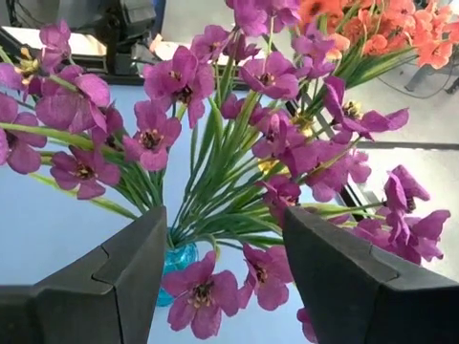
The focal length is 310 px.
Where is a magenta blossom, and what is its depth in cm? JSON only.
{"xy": [203, 290], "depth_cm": 13.3}
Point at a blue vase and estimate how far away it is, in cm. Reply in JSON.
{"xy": [180, 257], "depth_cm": 31.4}
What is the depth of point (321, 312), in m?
0.08
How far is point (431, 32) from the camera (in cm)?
32.2
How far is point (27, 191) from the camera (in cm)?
42.5
